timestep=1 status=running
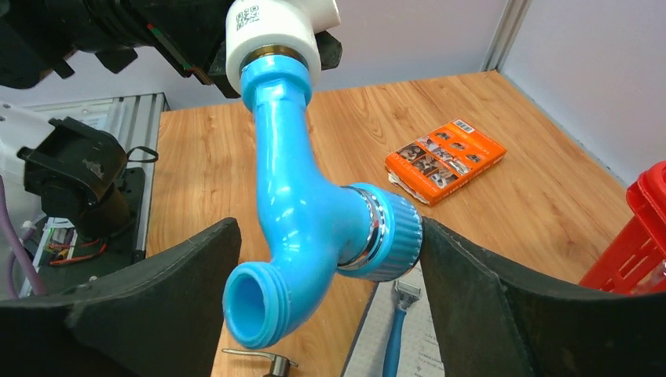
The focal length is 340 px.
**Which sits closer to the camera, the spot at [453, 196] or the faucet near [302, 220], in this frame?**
Looks like the faucet near [302, 220].

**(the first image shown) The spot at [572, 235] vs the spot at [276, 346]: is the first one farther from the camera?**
yep

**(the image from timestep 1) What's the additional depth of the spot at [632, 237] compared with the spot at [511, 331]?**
It's 152 mm farther away.

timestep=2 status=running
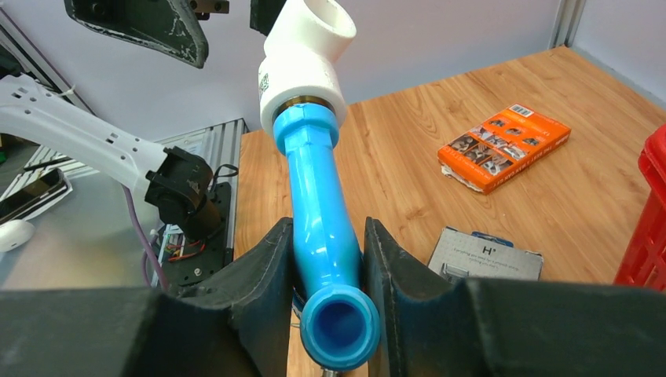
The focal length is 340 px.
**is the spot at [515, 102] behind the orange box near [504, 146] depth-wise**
yep

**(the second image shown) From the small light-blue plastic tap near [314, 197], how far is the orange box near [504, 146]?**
Just about 483 mm.

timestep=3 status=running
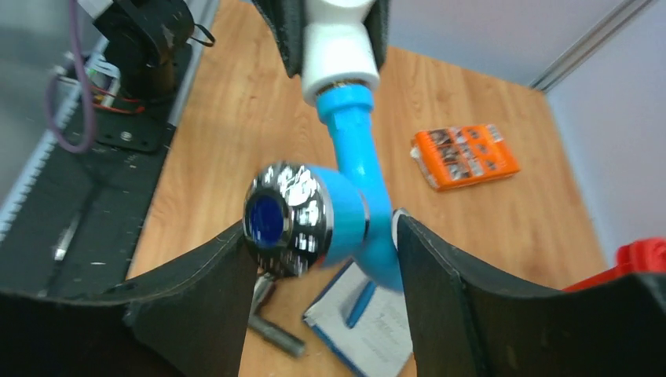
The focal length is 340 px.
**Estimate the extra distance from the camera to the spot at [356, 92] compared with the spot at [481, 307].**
I'd say 79 mm.

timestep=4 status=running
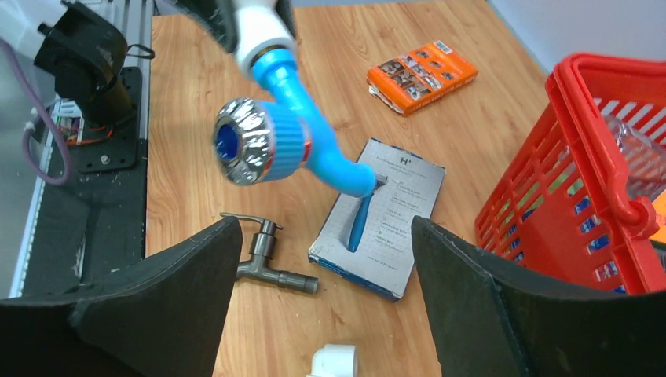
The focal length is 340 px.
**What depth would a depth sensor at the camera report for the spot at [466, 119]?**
About 556 mm from the camera.

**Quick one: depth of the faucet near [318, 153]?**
Looks like 173 mm.

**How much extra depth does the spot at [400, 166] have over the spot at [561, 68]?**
About 193 mm further away.

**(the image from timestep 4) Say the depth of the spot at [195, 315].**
That's 100 mm.

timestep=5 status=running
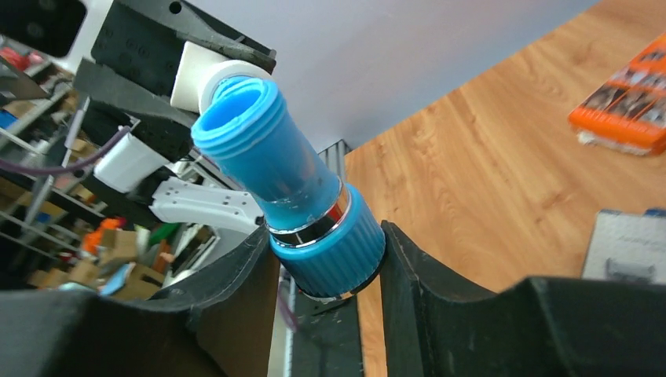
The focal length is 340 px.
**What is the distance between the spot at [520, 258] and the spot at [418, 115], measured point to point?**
About 362 mm apart.

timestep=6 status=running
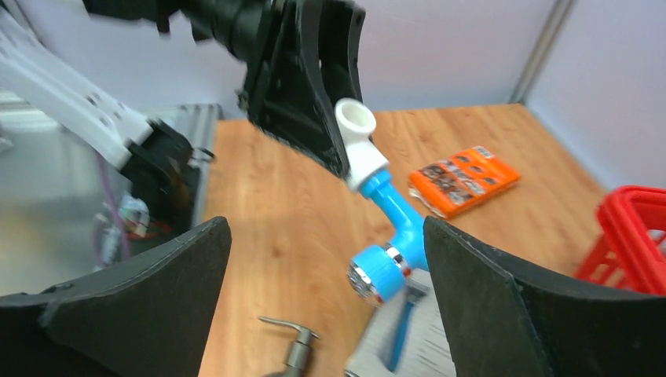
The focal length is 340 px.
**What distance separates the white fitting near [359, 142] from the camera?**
The white fitting near [359, 142] sits about 250 mm away.

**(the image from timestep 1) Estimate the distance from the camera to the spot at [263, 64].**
Approximately 121 mm.

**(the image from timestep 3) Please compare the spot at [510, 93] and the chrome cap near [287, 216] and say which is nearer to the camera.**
The chrome cap near [287, 216] is the nearer one.

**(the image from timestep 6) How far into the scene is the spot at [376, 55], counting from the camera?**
Maybe 720 mm.

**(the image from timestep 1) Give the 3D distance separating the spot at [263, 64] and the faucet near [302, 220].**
About 61 mm apart.

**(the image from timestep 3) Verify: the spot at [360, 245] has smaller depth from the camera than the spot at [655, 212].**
yep

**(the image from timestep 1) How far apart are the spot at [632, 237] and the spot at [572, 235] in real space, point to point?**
273 mm

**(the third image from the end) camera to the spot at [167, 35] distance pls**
That's 599 mm.

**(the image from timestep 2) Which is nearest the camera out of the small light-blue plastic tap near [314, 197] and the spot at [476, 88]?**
I'd say the small light-blue plastic tap near [314, 197].

